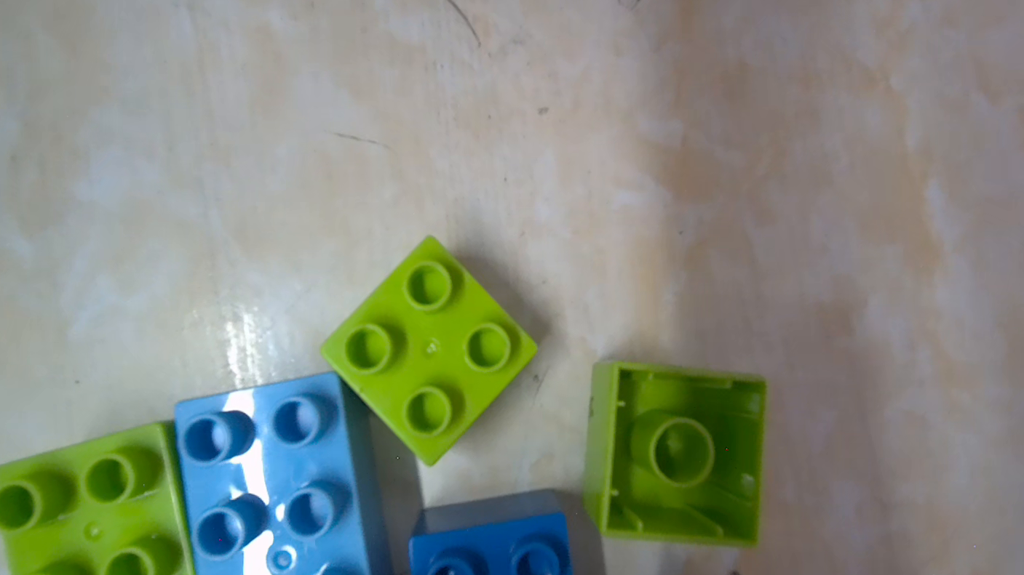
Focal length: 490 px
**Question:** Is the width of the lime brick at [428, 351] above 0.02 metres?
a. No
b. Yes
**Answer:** b. Yes

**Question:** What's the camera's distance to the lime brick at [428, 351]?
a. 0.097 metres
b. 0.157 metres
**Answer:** a. 0.097 metres

